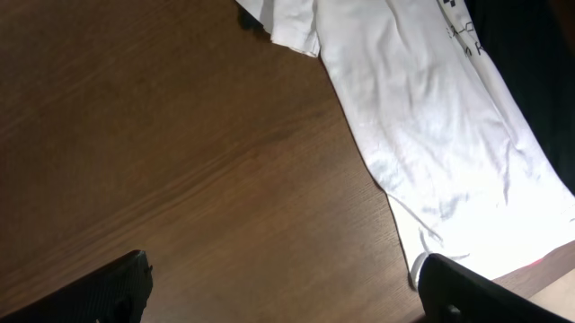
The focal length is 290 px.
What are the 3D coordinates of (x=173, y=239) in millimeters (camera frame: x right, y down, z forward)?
(-138, 98, 360)

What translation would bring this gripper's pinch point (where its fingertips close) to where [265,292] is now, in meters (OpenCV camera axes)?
(-0.025, 0.137, 0.281)

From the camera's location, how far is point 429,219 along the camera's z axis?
1.243ft

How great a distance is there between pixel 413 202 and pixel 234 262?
9.53 inches

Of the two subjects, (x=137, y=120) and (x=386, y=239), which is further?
(x=386, y=239)

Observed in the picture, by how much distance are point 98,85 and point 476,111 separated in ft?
1.514

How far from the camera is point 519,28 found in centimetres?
36.0

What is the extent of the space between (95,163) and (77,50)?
0.132 metres

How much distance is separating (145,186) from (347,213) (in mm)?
252

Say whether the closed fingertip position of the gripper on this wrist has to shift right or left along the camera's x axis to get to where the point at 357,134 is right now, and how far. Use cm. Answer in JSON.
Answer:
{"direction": "right", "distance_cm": 9.0}

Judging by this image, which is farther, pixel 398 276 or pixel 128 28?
pixel 398 276

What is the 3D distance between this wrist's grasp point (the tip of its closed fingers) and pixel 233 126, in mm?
277

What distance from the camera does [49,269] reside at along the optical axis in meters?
0.351

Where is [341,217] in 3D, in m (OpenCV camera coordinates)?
(0.073, 0.074, 0.375)

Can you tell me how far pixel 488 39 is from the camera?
0.356 m

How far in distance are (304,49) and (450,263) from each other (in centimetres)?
31.0

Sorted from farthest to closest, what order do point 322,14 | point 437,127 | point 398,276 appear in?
point 398,276 → point 437,127 → point 322,14

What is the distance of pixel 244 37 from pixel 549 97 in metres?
0.398

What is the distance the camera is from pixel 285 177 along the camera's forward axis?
365 millimetres

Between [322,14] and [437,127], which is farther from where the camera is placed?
[437,127]

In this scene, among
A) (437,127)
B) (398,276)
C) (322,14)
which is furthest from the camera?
(398,276)

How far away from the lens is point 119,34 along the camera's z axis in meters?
0.335

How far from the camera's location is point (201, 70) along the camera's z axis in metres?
0.346

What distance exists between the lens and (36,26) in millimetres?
327

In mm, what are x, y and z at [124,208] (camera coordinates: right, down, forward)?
(-195, 59, 352)

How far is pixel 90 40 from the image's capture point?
13.11 inches

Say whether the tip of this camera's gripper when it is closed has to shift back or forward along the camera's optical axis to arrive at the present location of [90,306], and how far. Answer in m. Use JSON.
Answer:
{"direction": "back", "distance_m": 0.028}
